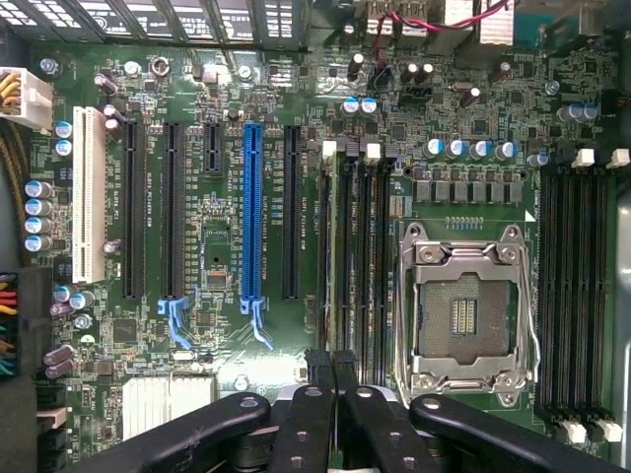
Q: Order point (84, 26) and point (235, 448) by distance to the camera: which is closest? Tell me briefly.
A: That's point (235, 448).
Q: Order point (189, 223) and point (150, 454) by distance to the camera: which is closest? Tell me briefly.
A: That's point (150, 454).
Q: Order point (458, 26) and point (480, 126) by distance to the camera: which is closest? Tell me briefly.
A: That's point (458, 26).
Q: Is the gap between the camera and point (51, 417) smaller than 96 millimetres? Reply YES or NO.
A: NO
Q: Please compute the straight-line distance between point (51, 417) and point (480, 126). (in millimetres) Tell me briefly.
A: Roughly 273 millimetres in a straight line.
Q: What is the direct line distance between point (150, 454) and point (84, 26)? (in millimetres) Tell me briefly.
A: Straight line: 199 millimetres.
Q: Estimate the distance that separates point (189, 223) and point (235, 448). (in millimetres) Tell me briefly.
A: ~135 millimetres
